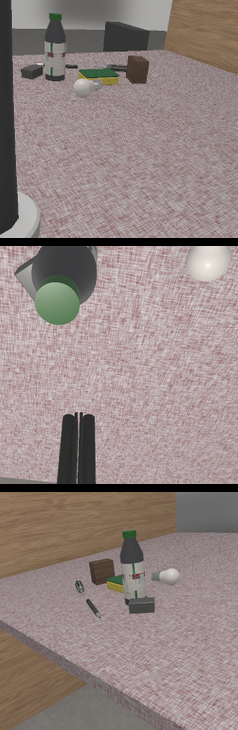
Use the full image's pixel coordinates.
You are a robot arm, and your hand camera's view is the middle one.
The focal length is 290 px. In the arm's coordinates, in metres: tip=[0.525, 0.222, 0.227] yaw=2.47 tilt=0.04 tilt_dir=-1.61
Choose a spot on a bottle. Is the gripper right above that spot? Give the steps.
Bottle: at (63, 280)
Spot straight below the gripper: (90, 267)
Error right in the image ~ -0.013 m
Error up in the image ~ 0.044 m (measured in the arm's xy plane; from this camera angle, the point appears below the landing spot)
Image right, in the arm's axes = (cos(yaw), sin(yaw)) = (cos(2.47), sin(2.47)) = (-0.783, 0.622)
Image up, in the arm's axes = (-sin(yaw), cos(yaw)) = (-0.622, -0.783)
Move = error right * image right + error up * image up = -0.013 * (-0.783, 0.622) + 0.044 * (-0.622, -0.783) = (-0.017, -0.043) m
Goal = tip + move = (0.525, 0.222) + (-0.017, -0.043) = (0.508, 0.179) m
Length of the move = sqrt((-0.017)**2 + (-0.043)**2) = 0.046 m
Lined up (within 0.02 m)? 0.046 >= 0.02, so no
